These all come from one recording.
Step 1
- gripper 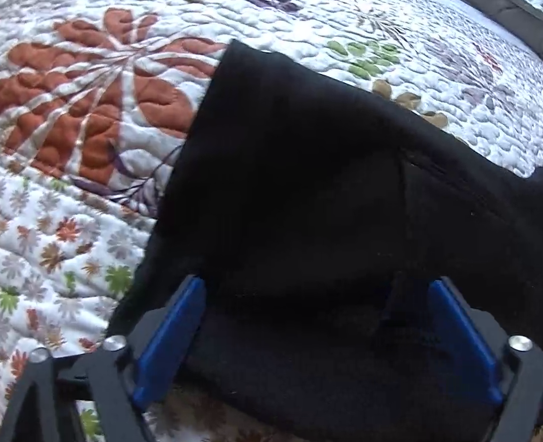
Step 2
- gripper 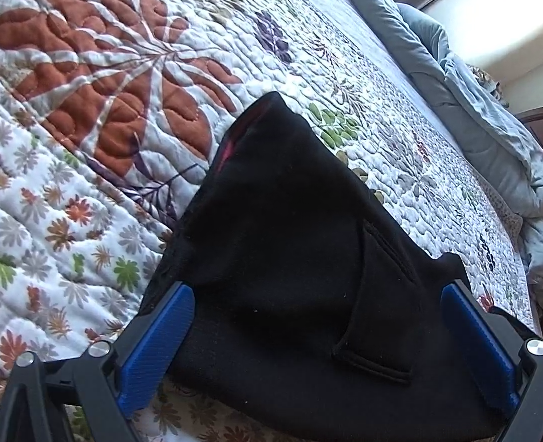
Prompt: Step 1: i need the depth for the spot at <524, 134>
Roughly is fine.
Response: 11 inches, roughly.

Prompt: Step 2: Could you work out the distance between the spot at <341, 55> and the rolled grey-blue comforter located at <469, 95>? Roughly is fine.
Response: Around 30 inches, point to point.

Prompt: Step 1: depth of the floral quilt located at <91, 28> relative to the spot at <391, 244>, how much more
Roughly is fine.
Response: Around 2 inches deeper.

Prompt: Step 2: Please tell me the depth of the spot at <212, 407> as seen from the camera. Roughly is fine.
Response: Approximately 6 inches.

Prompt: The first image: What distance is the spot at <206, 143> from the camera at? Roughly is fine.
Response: It's about 5 inches away.

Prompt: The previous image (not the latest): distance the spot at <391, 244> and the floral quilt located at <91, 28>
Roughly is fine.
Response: Just about 10 inches.

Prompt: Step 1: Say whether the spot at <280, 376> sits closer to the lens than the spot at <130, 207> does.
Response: Yes

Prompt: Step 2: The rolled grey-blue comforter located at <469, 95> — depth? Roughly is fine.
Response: The depth is 37 inches.

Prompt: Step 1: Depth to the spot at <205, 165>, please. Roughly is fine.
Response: The depth is 5 inches.

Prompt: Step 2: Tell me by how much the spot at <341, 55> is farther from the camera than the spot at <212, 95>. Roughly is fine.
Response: 12 inches.

